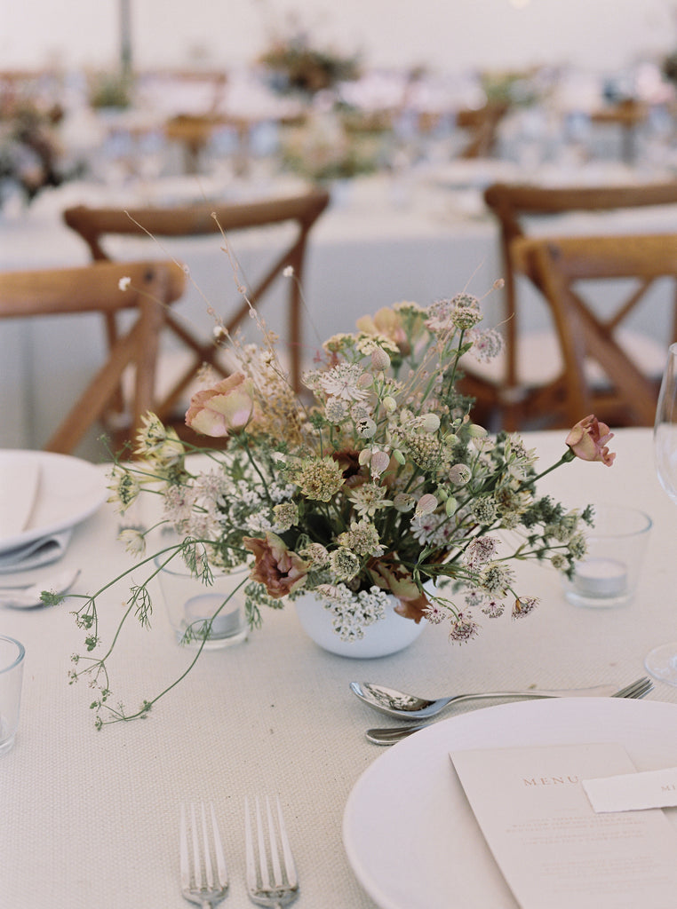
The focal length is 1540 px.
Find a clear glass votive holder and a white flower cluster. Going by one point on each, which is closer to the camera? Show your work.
Clear glass votive holder: pixel (609, 558), depth: about 108.2 cm
White flower cluster: pixel (353, 608), depth: about 93.8 cm
Depths: 93.8 < 108.2
Closer: white flower cluster
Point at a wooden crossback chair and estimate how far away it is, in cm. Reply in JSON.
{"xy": [213, 225], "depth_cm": 207.4}
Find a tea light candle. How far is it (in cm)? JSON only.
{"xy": [209, 609], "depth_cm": 103.5}
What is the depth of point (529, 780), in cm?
86.3
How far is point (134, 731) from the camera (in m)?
0.94
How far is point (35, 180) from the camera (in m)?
2.71
